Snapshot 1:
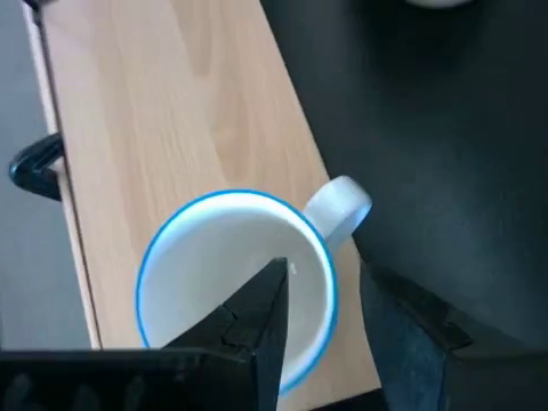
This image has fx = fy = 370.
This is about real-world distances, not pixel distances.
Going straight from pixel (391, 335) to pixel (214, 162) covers 22.3 cm.
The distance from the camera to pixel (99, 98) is 32.2 cm.
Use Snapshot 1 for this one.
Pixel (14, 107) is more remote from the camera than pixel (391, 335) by 141.8 cm.
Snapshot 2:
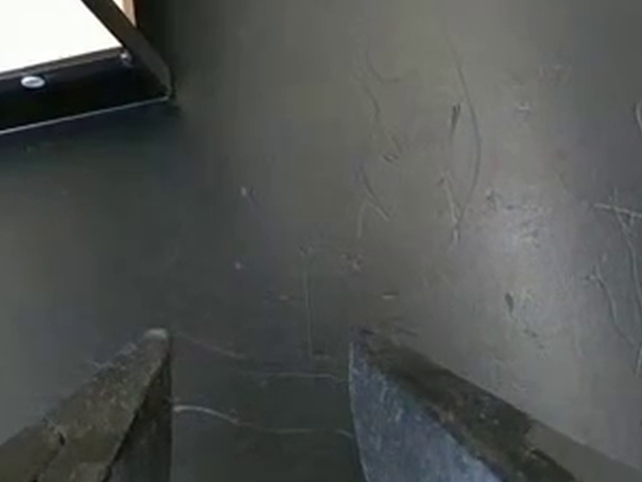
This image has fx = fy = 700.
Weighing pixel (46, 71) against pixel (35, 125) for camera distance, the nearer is pixel (46, 71).
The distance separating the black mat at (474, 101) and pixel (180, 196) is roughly 10.2 cm.
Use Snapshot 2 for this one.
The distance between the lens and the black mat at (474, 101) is 23.6 cm.
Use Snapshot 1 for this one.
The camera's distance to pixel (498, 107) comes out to 28.0 cm.
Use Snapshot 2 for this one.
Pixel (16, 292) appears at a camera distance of 23.7 cm.
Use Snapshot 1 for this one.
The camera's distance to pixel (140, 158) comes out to 29.9 cm.
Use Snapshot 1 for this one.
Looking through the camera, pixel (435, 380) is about 6.0 cm away.
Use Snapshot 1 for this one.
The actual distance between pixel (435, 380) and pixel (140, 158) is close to 28.2 cm.
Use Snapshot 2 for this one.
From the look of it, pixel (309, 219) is 23.4 cm from the camera.
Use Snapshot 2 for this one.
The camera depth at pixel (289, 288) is 23.1 cm.
